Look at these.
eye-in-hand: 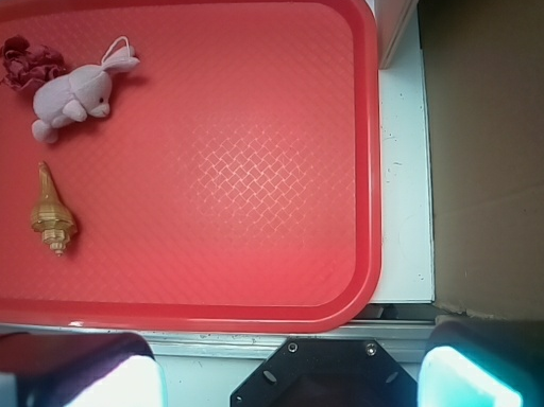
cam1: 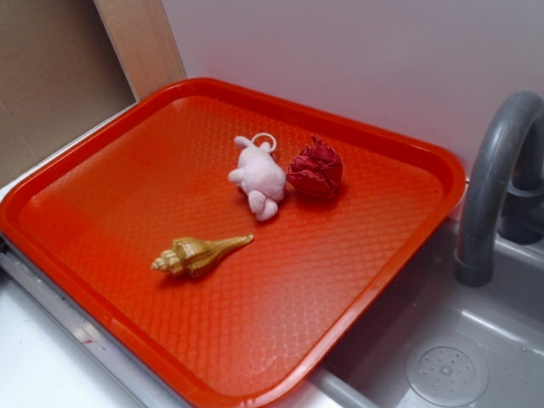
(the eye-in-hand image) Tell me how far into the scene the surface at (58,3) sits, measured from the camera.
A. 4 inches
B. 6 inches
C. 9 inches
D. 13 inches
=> D
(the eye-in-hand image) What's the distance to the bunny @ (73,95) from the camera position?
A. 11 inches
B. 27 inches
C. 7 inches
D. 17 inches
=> A
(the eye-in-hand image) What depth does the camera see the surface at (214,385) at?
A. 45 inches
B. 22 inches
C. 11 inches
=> C
